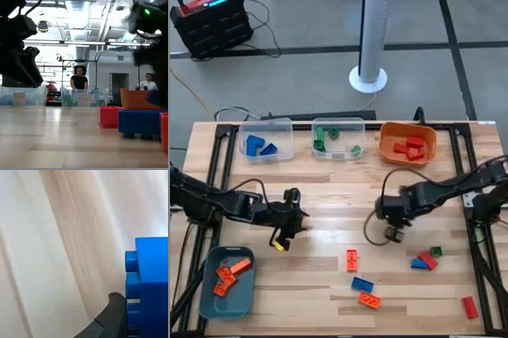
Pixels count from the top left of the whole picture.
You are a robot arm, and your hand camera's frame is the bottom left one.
Relative to the camera, the blue studded block at (160, 296) sits at a depth of 7.2 centimetres.
Relative to the camera, the spot at pixel (79, 285) sits at a depth of 15.8 centimetres.
Relative to the camera, the spot at pixel (80, 327) sits at a depth of 15.3 centimetres.
